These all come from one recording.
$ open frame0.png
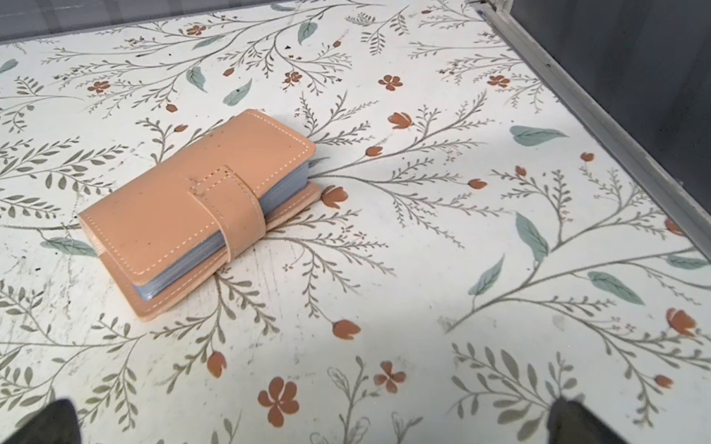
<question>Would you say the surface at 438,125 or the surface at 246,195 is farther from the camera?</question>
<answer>The surface at 438,125 sits farther back.</answer>
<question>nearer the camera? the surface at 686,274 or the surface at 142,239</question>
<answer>The surface at 142,239, I think.</answer>
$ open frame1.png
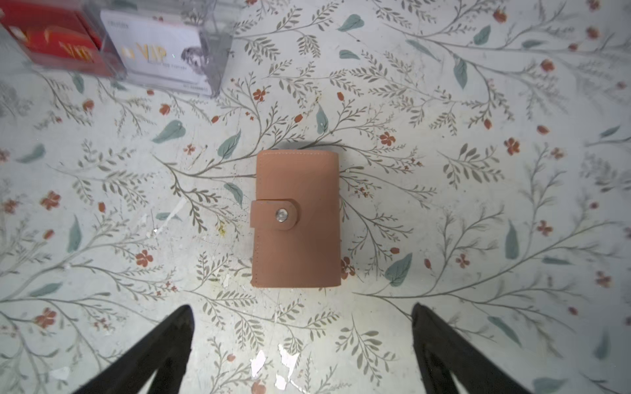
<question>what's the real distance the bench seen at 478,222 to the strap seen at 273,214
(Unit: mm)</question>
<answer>It's about 195 mm.</answer>
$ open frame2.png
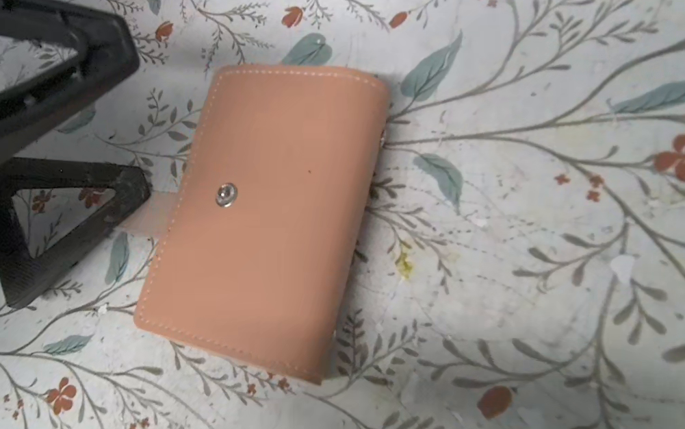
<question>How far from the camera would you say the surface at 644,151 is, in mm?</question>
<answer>170 mm.</answer>
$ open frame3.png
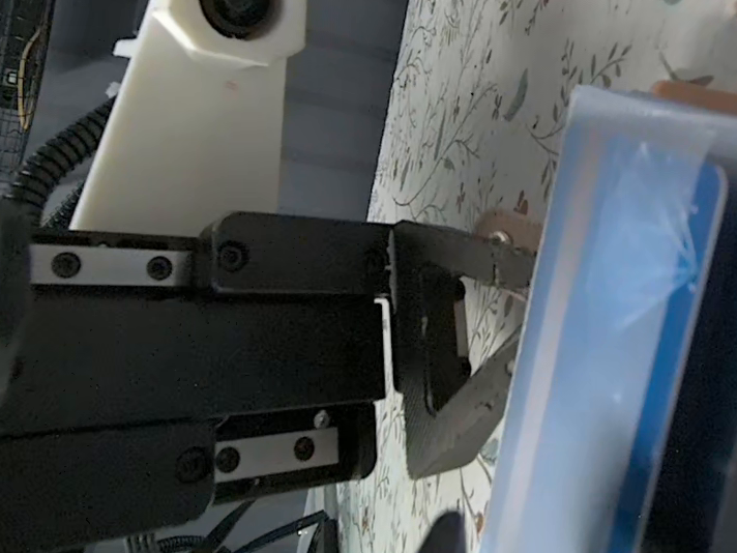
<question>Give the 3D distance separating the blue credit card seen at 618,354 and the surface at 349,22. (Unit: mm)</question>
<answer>Somewhere around 662 mm.</answer>
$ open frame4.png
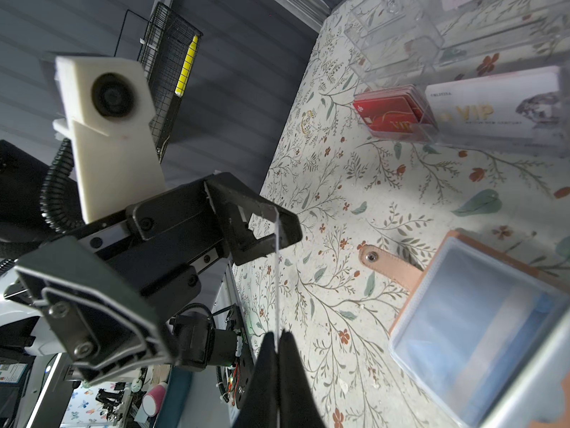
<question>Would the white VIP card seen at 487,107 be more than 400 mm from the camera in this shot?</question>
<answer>No.</answer>
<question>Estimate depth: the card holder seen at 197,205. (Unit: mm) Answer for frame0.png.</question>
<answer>Close to 215 mm.</answer>
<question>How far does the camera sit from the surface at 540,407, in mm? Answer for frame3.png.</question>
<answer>Roughly 114 mm.</answer>
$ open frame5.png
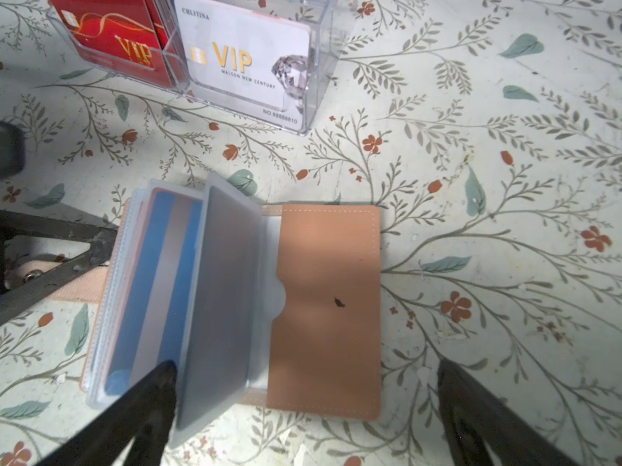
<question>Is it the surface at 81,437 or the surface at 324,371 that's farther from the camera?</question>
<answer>The surface at 324,371 is more distant.</answer>
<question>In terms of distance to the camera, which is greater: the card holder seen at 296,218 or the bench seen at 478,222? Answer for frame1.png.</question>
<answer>My answer is the bench.</answer>
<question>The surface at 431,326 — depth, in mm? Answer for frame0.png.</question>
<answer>The camera is 222 mm from the surface at 431,326.</answer>
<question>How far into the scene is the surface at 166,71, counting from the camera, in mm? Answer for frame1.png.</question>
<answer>The surface at 166,71 sits about 215 mm away.</answer>
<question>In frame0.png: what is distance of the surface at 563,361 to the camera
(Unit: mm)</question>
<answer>Roughly 213 mm.</answer>
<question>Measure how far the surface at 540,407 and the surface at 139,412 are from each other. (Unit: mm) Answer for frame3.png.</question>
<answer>My estimate is 106 mm.</answer>
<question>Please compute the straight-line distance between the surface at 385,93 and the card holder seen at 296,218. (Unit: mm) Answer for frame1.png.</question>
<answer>Somewhere around 161 mm.</answer>
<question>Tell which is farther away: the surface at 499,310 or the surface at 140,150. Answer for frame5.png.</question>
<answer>The surface at 140,150 is deeper.</answer>
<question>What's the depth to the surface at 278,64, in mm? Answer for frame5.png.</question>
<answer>I'd estimate 151 mm.</answer>
